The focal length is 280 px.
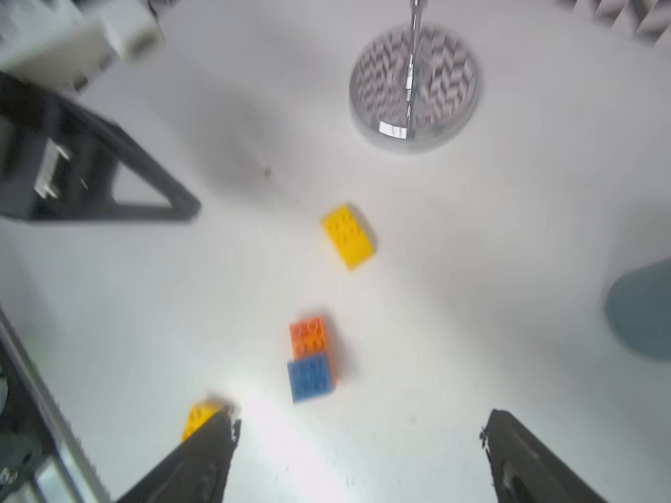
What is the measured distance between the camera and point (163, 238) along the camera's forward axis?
0.331 m

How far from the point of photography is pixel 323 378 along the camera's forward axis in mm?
232

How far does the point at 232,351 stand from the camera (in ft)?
0.921

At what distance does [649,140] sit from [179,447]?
1.440 ft

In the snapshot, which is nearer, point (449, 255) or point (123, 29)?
point (123, 29)

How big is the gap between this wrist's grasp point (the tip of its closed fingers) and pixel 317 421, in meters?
0.184

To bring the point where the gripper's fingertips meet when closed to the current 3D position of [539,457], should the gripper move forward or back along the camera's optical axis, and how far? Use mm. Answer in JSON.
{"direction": "back", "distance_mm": 23}

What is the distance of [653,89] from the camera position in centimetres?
29.9

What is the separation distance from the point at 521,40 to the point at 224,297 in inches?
17.29

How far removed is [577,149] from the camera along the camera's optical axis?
0.291m

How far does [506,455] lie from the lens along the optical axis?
0.082 m

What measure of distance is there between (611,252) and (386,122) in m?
0.241

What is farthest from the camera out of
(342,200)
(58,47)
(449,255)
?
(342,200)

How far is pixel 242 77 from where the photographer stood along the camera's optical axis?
0.385 meters

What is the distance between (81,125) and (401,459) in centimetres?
31.6

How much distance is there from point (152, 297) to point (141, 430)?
0.123m

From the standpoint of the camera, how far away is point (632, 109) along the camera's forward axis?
29.6 centimetres

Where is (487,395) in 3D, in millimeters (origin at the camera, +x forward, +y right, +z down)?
(238, 130, 115)

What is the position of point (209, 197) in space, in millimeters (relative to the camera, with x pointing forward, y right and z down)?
(338, -150, -60)

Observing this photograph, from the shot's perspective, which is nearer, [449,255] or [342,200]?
[449,255]

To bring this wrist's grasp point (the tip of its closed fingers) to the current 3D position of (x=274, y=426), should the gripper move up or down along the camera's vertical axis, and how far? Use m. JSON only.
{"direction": "down", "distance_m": 0.097}

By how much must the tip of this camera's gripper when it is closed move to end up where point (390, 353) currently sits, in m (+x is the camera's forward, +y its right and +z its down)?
(0.166, 0.047, 0.035)

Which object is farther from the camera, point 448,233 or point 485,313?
point 448,233

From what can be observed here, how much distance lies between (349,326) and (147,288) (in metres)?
0.231

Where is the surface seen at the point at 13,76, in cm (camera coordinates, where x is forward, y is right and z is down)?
(14.9, -16.8, -8.5)

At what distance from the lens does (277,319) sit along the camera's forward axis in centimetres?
28.3

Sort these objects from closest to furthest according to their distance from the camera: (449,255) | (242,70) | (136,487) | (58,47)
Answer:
(136,487) < (58,47) < (449,255) < (242,70)
